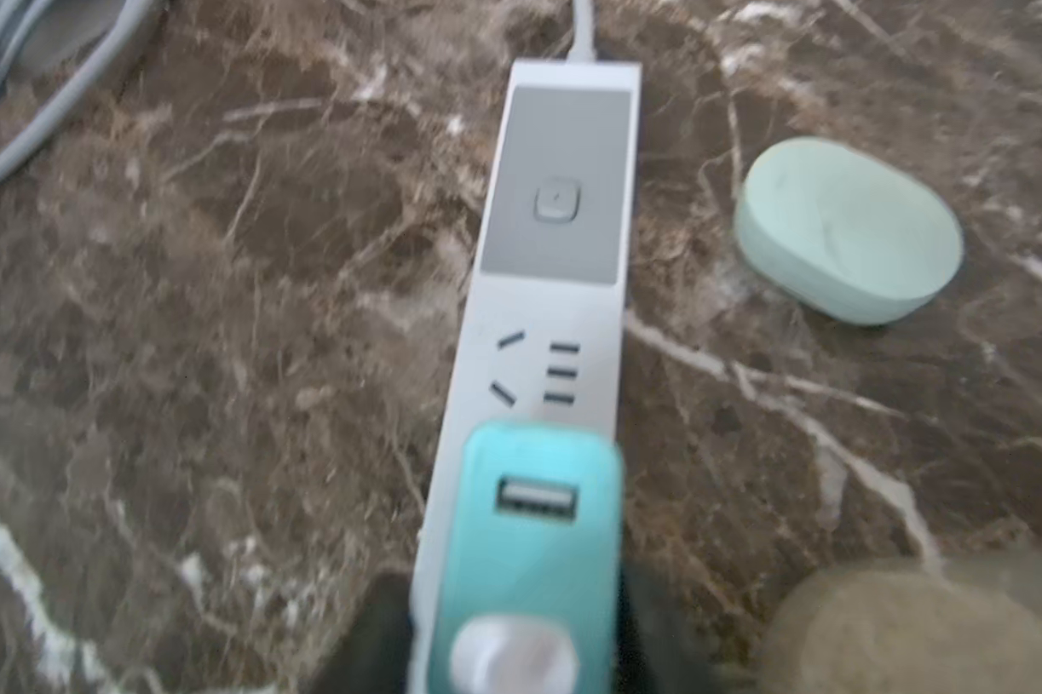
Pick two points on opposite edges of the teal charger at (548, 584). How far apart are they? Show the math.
Physical size: about 2.7 cm
Opposite edges: (444, 568), (618, 596)
Apparent size = sqrt((618 - 444)^2 + (596 - 568)^2) = 176 px
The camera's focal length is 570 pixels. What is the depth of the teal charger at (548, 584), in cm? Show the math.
Depth = focal length * physical size / apparent size = 570 * 2.7 / 176 = 8.7 cm
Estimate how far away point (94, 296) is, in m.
0.21
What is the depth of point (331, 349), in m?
0.19
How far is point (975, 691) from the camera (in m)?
0.10
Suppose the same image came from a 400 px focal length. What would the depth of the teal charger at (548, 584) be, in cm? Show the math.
Depth = focal length * physical size / apparent size = 400 * 2.7 / 176 = 6.1 cm
